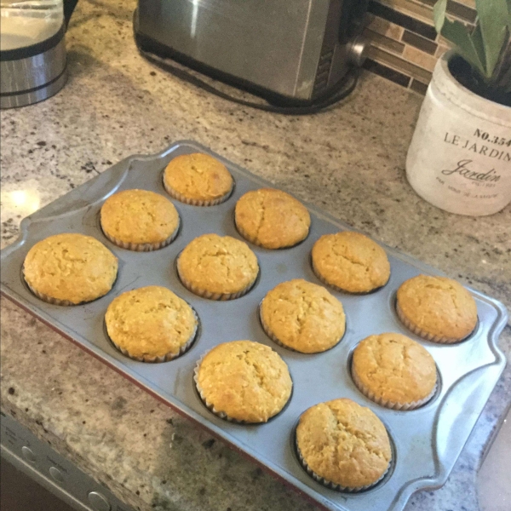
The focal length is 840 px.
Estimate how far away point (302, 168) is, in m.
0.89
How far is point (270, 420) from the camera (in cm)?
64.2
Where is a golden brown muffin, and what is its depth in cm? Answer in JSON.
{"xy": [343, 444], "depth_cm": 62.0}
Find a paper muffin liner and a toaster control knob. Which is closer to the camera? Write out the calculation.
Paper muffin liner: pixel (333, 484), depth ≈ 61.2 cm
Toaster control knob: pixel (358, 50), depth ≈ 93.5 cm
Depths: 61.2 < 93.5
Closer: paper muffin liner
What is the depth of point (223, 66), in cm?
93.6
